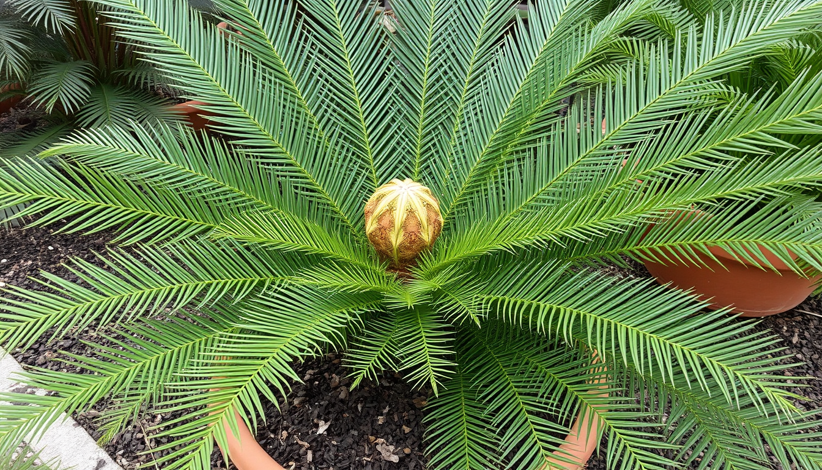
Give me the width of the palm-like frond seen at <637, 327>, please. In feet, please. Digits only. 0.5
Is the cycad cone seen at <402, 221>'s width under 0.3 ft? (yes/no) No.
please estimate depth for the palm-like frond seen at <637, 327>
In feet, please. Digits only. 3.8
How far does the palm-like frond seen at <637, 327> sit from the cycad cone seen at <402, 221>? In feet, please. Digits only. 1.7
